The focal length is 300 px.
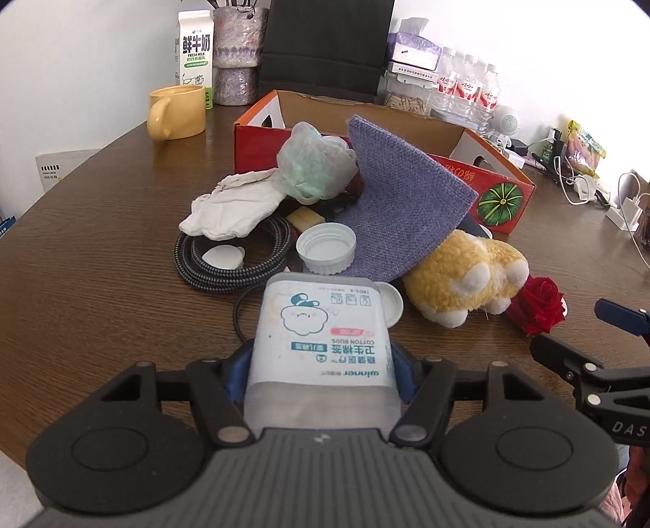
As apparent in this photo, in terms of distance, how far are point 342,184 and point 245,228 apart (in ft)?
0.268

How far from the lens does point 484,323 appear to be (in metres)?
0.208

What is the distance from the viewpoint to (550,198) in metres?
0.482

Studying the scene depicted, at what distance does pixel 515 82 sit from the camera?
0.577 metres

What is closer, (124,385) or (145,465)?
(145,465)

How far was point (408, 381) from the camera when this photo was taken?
101 mm

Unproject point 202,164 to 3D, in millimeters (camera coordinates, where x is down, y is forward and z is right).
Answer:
(-133, 342, -149)

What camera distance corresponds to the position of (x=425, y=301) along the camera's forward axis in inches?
7.24

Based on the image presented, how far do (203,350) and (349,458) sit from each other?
13.5 cm

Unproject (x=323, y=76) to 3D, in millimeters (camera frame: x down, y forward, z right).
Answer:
(-410, 544, 2)

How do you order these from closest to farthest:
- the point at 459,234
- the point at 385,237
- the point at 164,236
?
the point at 459,234
the point at 385,237
the point at 164,236

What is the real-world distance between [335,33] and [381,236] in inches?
21.10

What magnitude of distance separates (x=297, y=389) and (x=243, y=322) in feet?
0.291

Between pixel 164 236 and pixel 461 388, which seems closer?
pixel 461 388

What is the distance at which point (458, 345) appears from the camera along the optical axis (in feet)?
0.623

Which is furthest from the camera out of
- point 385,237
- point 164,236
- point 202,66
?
point 202,66

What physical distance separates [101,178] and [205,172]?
5.81 inches

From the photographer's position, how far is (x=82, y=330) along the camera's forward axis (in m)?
0.153

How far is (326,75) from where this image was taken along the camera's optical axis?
542mm

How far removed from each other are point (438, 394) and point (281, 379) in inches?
2.27

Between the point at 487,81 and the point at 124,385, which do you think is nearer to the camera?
the point at 124,385

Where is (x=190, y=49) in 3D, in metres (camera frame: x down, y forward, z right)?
(-0.446, 0.446, -0.267)

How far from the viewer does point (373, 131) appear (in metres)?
0.169
